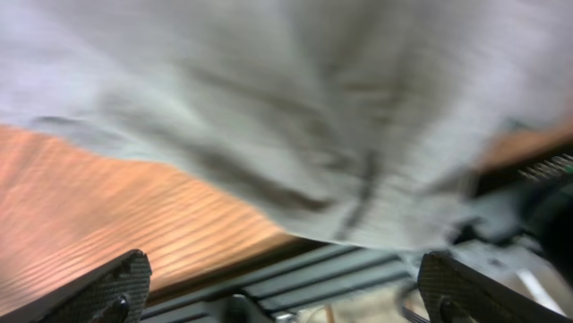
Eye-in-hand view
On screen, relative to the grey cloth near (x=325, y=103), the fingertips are lower.
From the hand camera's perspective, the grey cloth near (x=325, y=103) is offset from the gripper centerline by 1.2 inches up.
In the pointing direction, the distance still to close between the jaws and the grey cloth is 3.9 inches.
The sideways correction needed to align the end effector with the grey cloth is 0.9 inches to the right.
